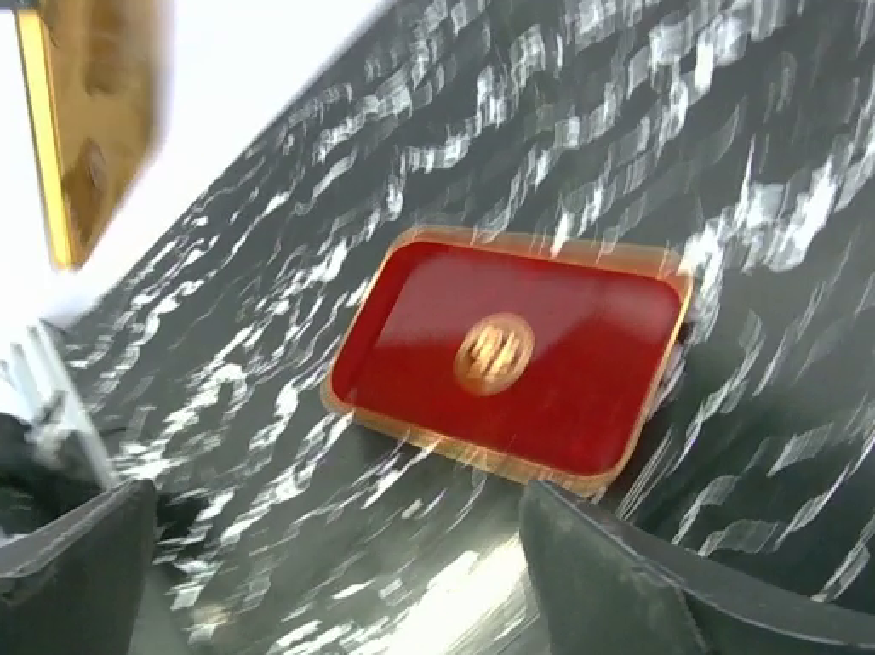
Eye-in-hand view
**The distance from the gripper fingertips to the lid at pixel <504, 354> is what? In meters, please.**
Something like 0.368 m.

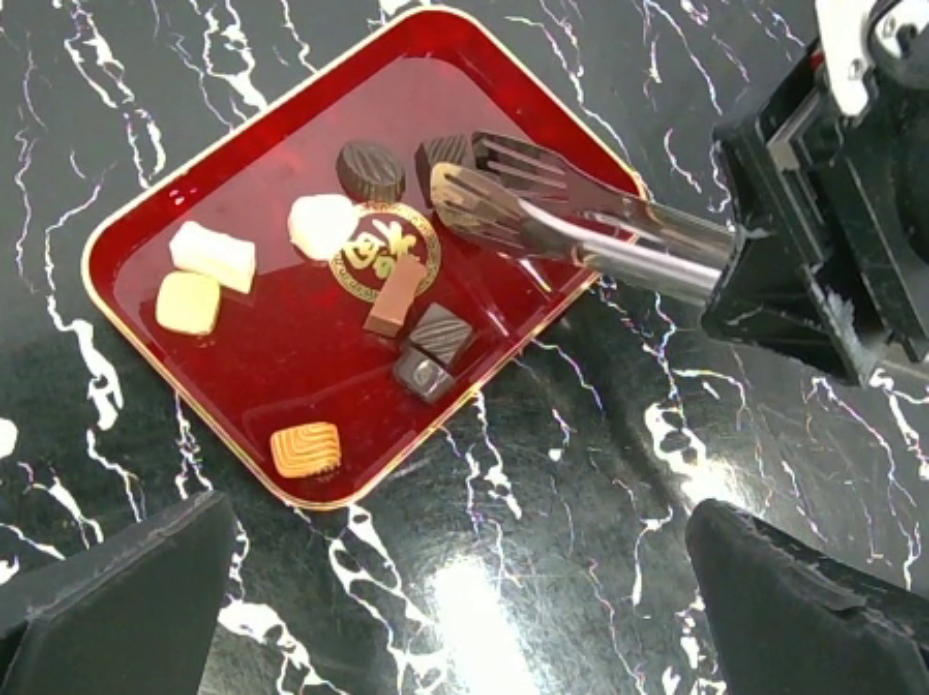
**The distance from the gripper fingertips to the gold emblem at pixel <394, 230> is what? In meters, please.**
Something like 0.273 m.

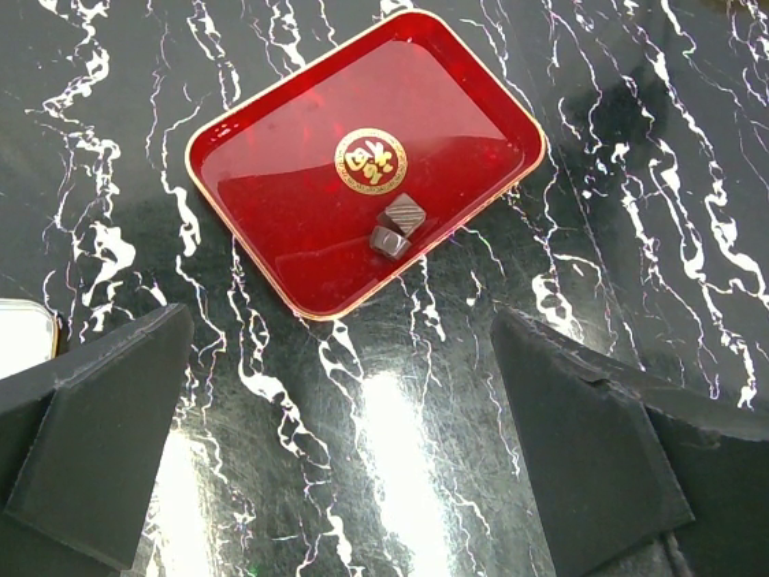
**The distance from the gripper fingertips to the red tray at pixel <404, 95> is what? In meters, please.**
Something like 0.318 m.

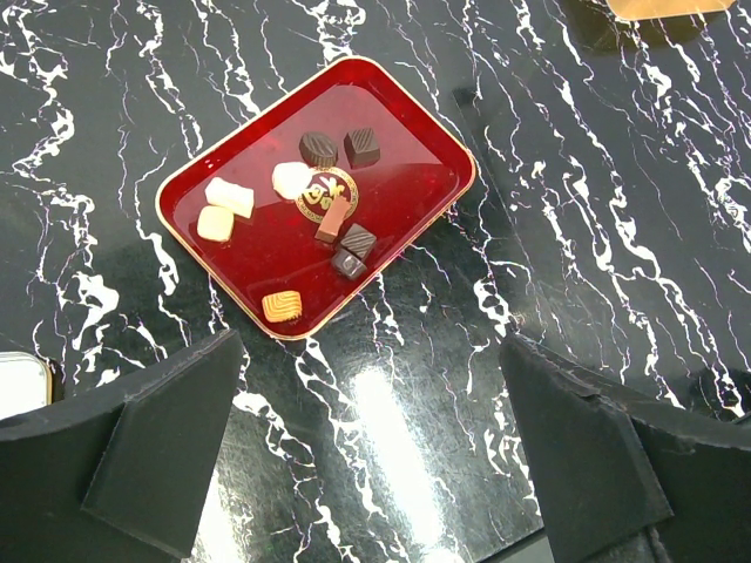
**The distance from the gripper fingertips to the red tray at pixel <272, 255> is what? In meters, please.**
Something like 0.242 m.

